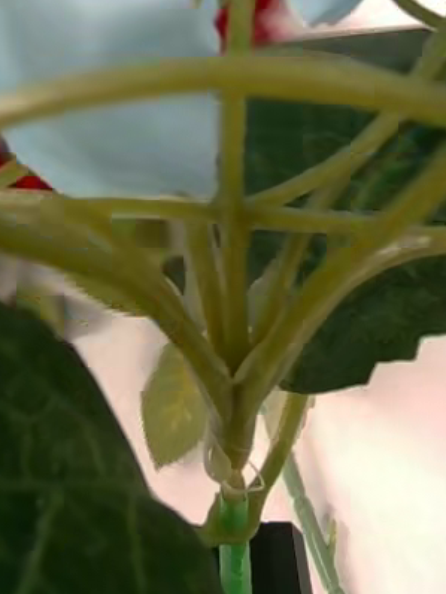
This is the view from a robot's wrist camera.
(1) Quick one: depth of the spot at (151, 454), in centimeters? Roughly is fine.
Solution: 23 cm
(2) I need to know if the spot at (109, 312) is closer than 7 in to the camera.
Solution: nope
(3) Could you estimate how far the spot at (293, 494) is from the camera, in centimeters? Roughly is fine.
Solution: 21 cm
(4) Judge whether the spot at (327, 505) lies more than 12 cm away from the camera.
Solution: yep
